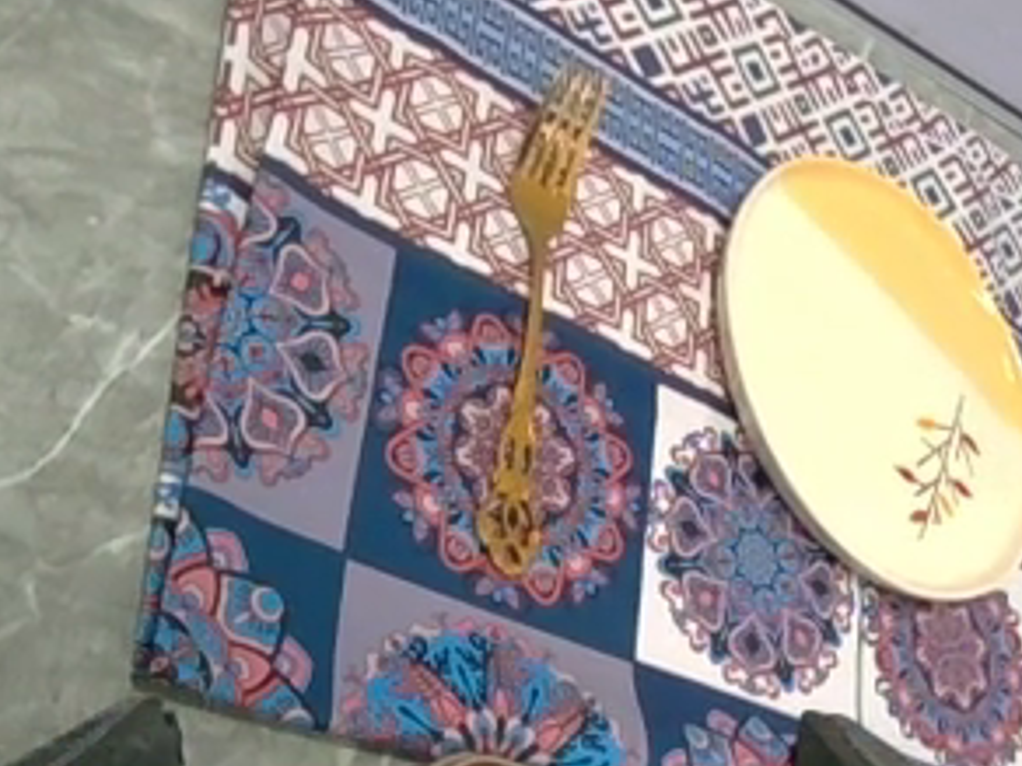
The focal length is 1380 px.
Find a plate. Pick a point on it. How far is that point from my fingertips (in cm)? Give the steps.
Where the fingertips would meet: at (483, 738), depth ~ 14.9 cm
Plate: at (880, 389), depth ~ 60.6 cm
Forward = object depth - fingertip depth = 60.6 - 14.9 = 45.7 cm
Right of the fingertips ~ 15.7 cm
Down from the fingertips ~ -10.0 cm
Straight-line distance = sqrt(forward**2 + right**2 + down**2) = sqrt(45.7**2 + 15.7**2 + (-10.0)**2) = 49.3 cm
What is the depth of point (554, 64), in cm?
54.5
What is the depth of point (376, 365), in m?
0.450
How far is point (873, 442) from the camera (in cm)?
59.1
